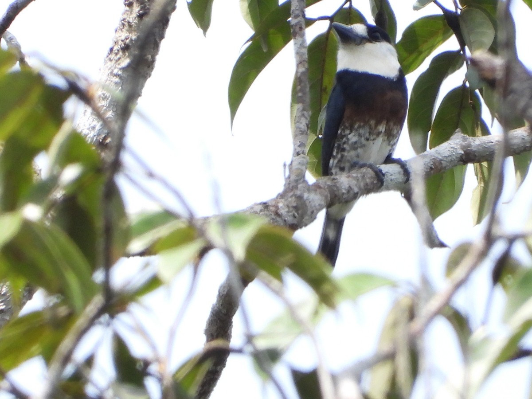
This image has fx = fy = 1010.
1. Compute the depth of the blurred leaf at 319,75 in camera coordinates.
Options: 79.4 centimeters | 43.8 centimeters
79.4 centimeters
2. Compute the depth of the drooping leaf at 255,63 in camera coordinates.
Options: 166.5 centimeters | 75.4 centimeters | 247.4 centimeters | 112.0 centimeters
75.4 centimeters
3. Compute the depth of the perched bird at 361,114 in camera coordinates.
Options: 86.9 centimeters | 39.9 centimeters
86.9 centimeters
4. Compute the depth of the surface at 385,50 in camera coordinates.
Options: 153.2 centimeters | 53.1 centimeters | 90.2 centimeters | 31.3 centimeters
90.2 centimeters
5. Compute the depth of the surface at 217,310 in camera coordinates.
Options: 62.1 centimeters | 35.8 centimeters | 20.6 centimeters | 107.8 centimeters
62.1 centimeters
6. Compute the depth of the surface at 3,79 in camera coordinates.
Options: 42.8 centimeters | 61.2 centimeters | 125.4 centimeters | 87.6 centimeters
42.8 centimeters
